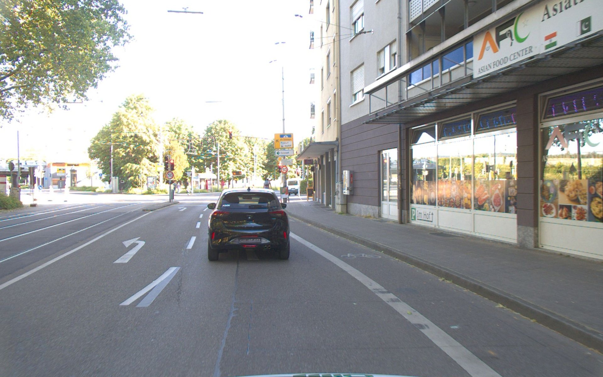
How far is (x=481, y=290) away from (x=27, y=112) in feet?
143

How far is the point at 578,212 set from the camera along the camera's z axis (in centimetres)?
924

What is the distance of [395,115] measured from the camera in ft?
47.5

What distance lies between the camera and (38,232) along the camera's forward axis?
1643cm

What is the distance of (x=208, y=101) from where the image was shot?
134ft

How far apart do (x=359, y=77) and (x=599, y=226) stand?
14.3m

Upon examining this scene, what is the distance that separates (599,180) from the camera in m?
8.77

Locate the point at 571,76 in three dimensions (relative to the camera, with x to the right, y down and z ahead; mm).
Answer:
(4808, -1884, 9217)

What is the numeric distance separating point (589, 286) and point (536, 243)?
352 cm

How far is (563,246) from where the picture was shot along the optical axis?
9619 millimetres

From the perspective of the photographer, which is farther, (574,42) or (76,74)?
(76,74)

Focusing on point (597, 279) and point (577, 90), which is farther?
point (577, 90)

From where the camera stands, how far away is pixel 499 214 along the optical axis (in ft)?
38.4

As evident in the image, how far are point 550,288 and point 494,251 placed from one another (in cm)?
322

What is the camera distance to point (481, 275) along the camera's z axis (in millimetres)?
8053

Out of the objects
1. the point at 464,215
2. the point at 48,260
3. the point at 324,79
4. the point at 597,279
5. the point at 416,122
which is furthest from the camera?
the point at 324,79

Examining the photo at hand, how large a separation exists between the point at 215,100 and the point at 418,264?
110 ft

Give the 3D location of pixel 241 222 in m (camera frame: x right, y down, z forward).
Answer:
(-1.24, 0.68, 9.76)

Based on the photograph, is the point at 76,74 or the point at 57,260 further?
the point at 76,74

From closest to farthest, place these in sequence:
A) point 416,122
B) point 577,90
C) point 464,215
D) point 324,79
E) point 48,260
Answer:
point 577,90
point 48,260
point 464,215
point 416,122
point 324,79

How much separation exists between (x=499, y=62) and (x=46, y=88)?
122ft

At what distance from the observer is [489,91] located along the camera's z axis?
10.7 meters

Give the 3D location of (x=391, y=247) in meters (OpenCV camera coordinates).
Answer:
(1.94, 1.36, 11.61)
